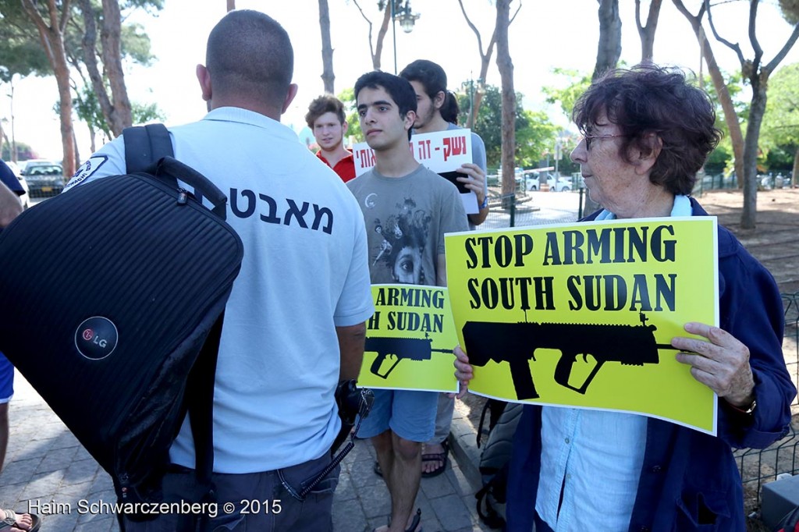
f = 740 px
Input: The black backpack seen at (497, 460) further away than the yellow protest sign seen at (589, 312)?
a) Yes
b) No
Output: a
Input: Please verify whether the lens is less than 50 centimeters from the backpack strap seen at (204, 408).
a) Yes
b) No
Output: b
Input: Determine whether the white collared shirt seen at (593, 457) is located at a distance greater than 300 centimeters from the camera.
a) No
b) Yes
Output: a
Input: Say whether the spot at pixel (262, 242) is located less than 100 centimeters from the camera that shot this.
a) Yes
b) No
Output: b
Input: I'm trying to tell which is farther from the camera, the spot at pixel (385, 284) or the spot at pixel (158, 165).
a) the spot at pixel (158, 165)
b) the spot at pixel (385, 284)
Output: b
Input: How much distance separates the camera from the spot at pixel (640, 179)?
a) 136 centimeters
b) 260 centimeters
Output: a
